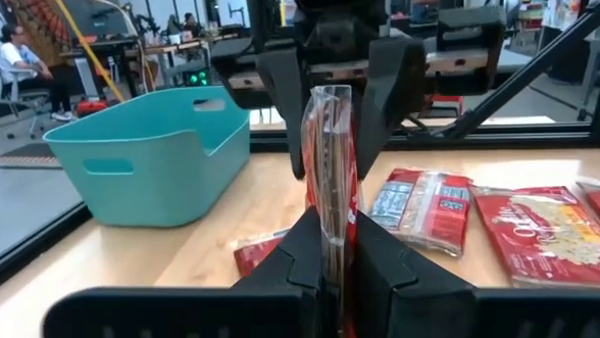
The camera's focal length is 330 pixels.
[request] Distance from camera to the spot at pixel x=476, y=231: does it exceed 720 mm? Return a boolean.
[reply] False
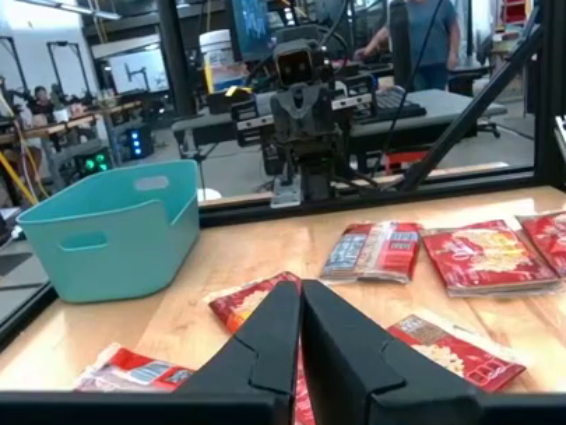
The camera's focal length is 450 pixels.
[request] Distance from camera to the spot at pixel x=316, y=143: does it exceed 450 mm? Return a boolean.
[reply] True
